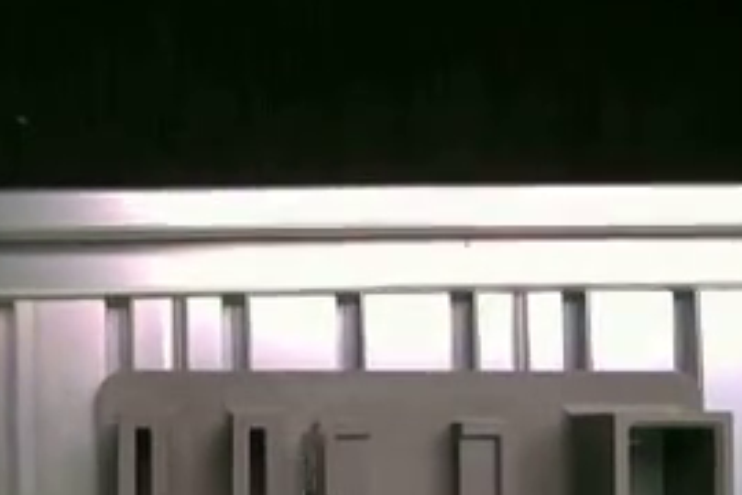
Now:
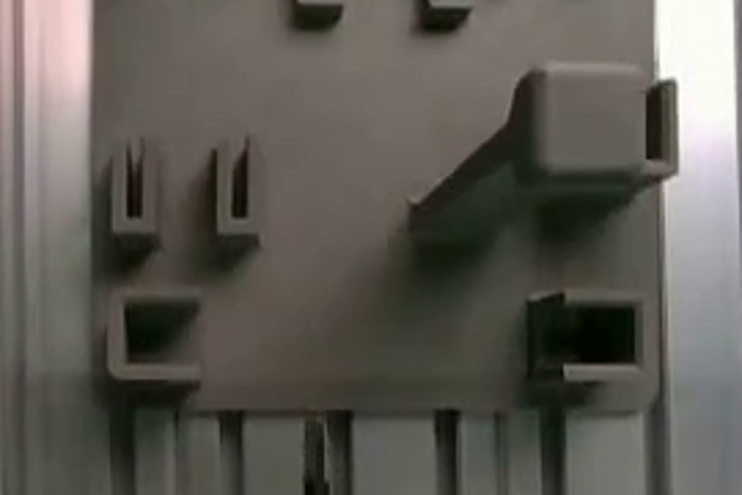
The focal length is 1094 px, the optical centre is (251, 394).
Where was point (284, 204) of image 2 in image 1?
out of view
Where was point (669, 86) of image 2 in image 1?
out of view
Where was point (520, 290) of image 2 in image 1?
out of view
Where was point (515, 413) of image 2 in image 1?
out of view
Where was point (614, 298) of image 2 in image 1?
out of view
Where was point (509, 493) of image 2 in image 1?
out of view
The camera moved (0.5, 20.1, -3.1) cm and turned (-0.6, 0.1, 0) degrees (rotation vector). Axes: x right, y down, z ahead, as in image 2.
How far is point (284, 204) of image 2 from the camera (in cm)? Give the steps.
Match in image 1: out of view, so can't triangulate
Depth: about 39.6 cm
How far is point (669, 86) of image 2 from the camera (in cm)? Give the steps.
Match in image 1: out of view, so can't triangulate
Depth: about 36.5 cm
